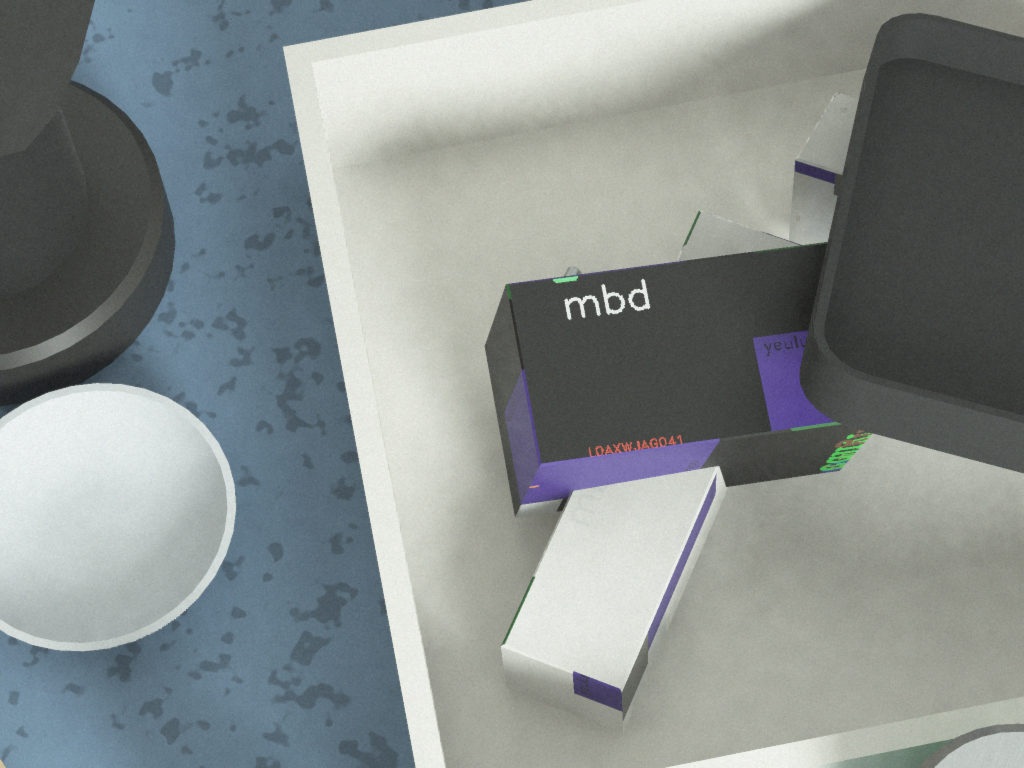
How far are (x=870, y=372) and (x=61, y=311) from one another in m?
0.29

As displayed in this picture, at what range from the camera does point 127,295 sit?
0.99m

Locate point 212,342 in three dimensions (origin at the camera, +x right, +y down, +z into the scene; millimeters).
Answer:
(-110, -15, 1020)

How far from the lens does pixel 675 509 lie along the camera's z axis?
93.3cm

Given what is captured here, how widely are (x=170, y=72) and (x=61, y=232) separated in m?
0.12

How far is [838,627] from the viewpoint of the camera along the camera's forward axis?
0.95 metres

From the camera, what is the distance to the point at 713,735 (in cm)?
93.8

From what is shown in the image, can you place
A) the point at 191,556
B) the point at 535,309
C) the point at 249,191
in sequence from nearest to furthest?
the point at 535,309
the point at 191,556
the point at 249,191

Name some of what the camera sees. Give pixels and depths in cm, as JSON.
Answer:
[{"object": "box", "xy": [660, 376], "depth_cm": 90.8}]

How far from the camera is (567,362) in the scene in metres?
0.91

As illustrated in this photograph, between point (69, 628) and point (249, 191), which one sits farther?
point (249, 191)

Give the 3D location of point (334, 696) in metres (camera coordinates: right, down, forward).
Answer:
(-0.061, 0.108, 0.954)

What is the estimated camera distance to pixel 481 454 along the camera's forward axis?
990 mm

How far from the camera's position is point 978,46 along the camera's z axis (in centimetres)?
98.9

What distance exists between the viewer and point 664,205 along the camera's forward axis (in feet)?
3.39

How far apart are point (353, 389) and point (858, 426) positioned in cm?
17.1

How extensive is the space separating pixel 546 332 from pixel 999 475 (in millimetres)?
182

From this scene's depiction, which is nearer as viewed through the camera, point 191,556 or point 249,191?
point 191,556
